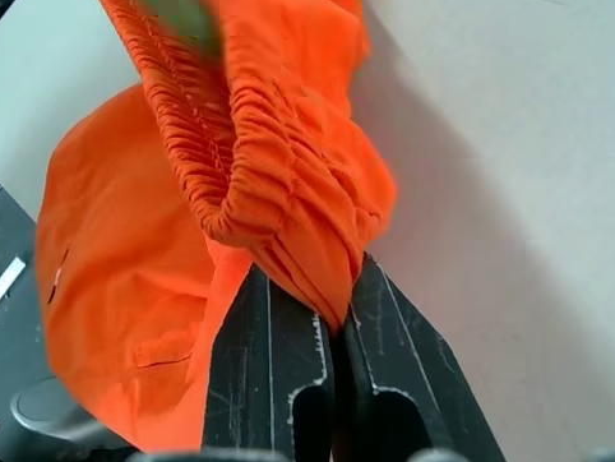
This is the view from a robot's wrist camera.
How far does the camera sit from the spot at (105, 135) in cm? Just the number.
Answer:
29.8
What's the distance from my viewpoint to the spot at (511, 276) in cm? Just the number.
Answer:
18.8
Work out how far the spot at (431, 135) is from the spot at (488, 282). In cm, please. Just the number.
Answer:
7.5
